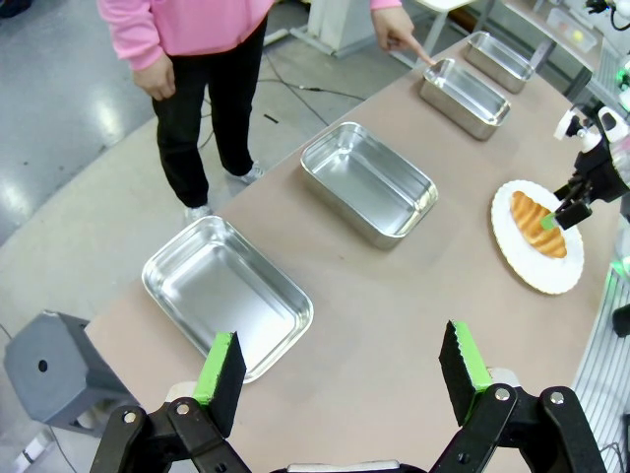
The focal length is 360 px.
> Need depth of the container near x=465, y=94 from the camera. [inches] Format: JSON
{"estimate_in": 27.3}
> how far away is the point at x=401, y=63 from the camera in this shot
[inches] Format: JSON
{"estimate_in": 84.6}
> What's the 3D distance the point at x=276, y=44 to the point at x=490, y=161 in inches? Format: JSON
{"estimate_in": 75.4}
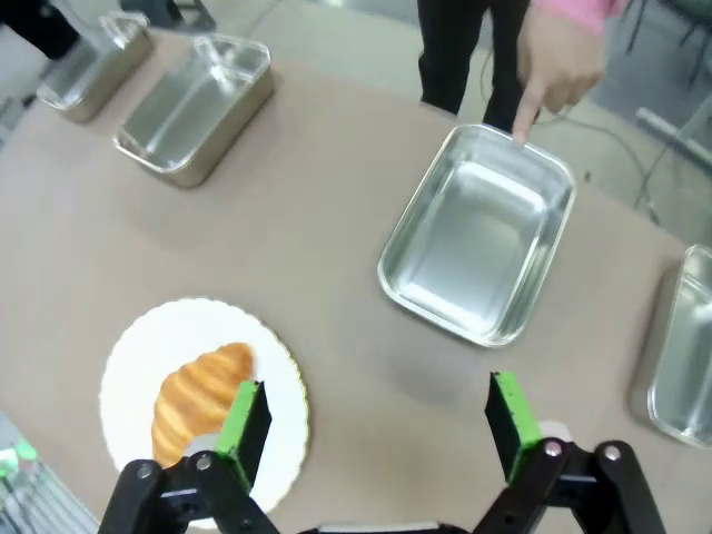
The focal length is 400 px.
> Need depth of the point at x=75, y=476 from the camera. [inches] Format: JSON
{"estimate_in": 13.3}
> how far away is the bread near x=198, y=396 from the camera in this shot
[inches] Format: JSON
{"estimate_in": 12.5}
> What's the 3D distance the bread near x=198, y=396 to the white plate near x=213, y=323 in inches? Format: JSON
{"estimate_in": 2.9}
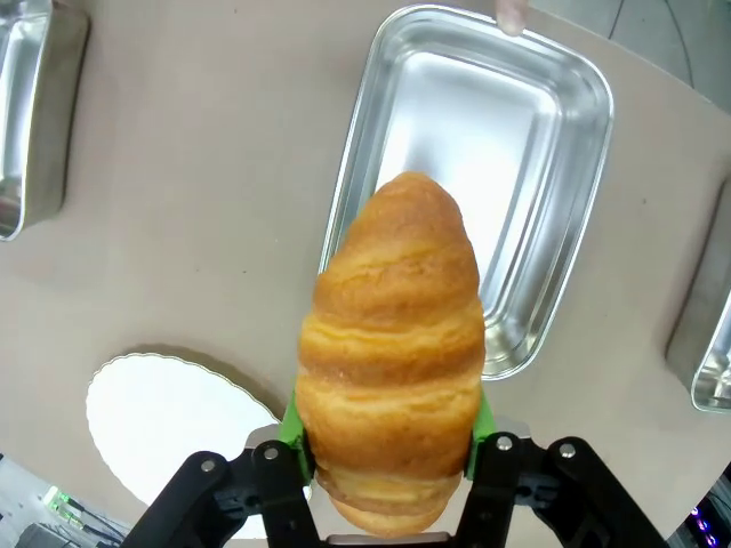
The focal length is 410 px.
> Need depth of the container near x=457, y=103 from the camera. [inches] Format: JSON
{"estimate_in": 8.9}
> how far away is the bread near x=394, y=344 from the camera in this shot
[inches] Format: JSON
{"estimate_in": 4.1}
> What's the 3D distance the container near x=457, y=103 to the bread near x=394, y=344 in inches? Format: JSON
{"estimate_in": 7.0}
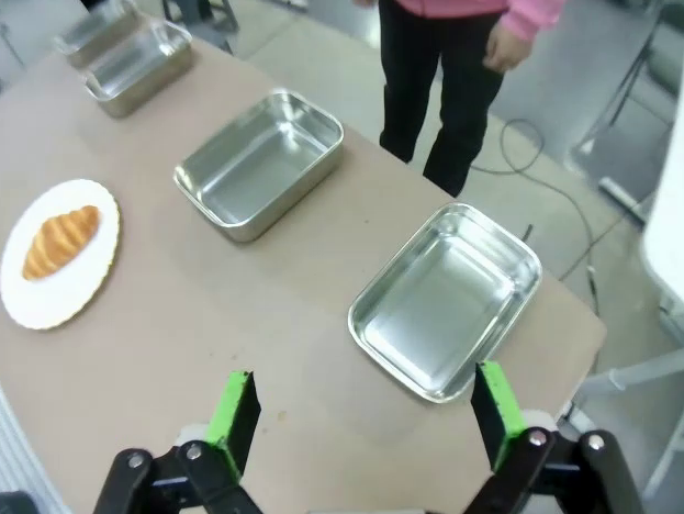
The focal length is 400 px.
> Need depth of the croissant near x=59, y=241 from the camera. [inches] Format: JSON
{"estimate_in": 16.4}
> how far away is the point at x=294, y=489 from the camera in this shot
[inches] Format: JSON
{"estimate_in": 13.2}
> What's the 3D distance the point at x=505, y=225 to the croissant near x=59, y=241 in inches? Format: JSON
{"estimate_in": 57.4}
